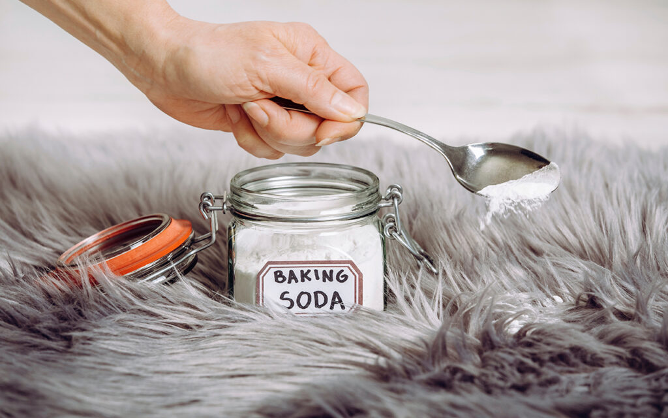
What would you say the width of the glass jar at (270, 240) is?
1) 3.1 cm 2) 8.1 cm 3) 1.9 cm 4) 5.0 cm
2) 8.1 cm
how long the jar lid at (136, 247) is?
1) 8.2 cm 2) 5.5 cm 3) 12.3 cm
1) 8.2 cm
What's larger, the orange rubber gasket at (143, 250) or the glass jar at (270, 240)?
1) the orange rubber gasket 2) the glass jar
2) the glass jar
